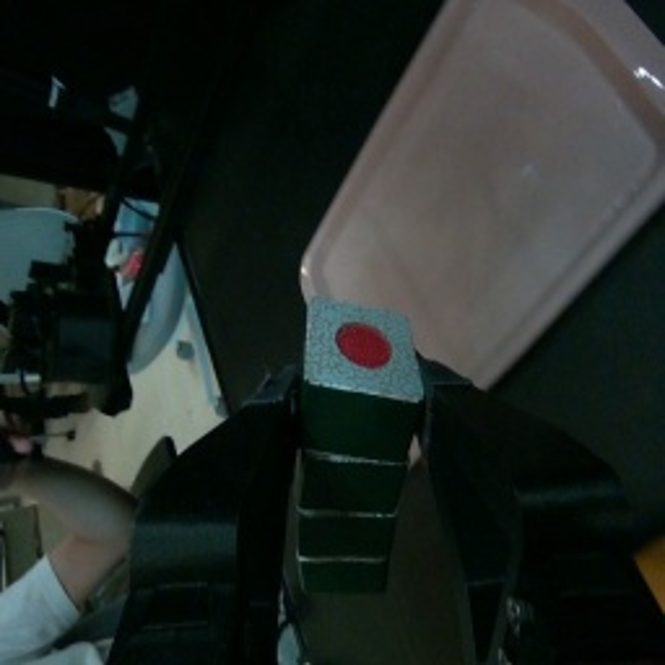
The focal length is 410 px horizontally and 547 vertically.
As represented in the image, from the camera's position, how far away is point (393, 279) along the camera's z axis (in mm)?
265

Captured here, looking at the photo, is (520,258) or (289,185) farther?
(289,185)

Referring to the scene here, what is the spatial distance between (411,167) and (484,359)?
0.102 meters

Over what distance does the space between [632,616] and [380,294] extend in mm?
214

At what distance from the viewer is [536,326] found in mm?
204

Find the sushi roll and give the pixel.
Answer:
[357,411]

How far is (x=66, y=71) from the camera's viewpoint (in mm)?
502

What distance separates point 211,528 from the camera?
71 millimetres

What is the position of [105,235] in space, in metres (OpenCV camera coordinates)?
(-0.348, -0.109, 0.615)

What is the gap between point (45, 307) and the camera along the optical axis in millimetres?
528

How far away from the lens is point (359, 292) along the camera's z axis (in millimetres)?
284

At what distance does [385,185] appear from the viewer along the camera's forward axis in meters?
0.272

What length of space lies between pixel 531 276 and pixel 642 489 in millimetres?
85

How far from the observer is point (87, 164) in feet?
2.091

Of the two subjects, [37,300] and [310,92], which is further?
[37,300]

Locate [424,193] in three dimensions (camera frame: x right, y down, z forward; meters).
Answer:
(0.056, -0.063, 0.252)

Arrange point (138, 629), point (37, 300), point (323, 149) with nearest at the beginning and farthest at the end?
point (138, 629) → point (323, 149) → point (37, 300)

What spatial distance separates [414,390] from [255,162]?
1.008 feet

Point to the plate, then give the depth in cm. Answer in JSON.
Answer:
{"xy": [510, 177], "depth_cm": 21.6}
